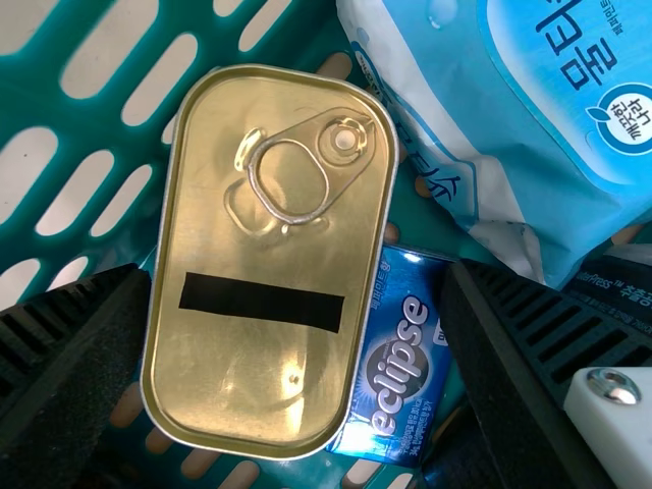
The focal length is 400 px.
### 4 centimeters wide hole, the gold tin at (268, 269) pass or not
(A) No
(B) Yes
A

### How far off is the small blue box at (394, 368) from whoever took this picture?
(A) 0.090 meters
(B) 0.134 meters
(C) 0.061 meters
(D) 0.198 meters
B

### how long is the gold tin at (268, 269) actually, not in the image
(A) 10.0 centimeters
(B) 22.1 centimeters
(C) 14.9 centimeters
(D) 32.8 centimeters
A

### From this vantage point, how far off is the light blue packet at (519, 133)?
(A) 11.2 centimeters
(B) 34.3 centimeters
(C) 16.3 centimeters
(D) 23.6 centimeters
A

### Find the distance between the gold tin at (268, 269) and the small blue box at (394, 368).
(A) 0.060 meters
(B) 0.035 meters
A

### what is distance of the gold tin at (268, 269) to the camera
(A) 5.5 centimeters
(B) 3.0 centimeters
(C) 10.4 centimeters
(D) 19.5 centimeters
C

